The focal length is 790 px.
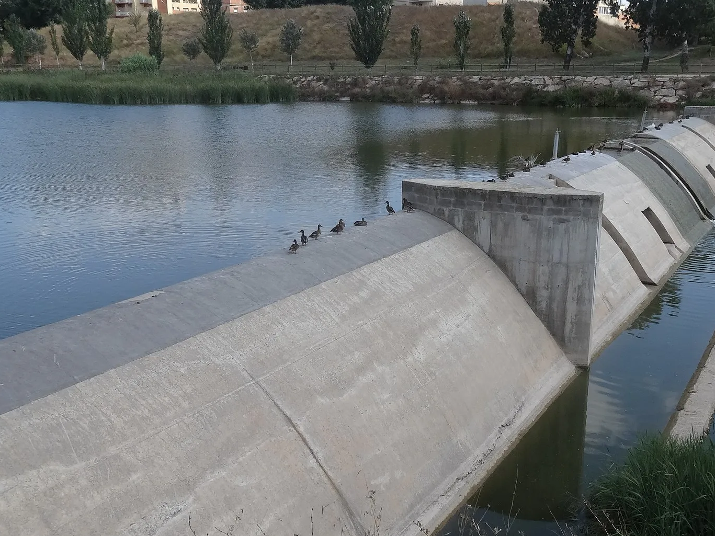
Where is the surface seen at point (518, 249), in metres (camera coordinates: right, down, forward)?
(2.77, -0.32, 13.46)

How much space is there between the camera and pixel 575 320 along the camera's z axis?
13.2 metres

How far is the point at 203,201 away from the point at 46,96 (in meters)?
31.3

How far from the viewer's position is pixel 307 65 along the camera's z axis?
73.7 meters

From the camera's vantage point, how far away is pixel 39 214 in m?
20.8

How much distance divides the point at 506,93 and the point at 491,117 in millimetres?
8458

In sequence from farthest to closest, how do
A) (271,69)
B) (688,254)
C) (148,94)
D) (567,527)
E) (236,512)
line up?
1. (271,69)
2. (148,94)
3. (688,254)
4. (567,527)
5. (236,512)

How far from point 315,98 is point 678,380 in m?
48.3

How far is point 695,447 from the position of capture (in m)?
8.18

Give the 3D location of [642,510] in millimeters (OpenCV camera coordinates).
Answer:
(2924, 2482, 7853)

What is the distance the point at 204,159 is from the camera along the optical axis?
29.1m

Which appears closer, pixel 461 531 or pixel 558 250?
pixel 461 531

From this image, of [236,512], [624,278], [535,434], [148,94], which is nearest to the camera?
[236,512]

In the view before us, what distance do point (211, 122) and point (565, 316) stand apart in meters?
29.6

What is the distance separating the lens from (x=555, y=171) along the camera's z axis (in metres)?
18.8

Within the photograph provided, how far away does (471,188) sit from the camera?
1381cm

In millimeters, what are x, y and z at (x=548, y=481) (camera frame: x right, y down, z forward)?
(2490, 2781, 10010)

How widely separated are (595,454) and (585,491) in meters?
1.07

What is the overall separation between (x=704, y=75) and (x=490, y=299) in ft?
143

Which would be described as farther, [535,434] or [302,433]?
[535,434]

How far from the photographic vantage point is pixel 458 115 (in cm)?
4836

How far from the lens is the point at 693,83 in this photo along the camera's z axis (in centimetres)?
4814

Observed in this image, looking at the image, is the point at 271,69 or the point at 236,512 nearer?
the point at 236,512
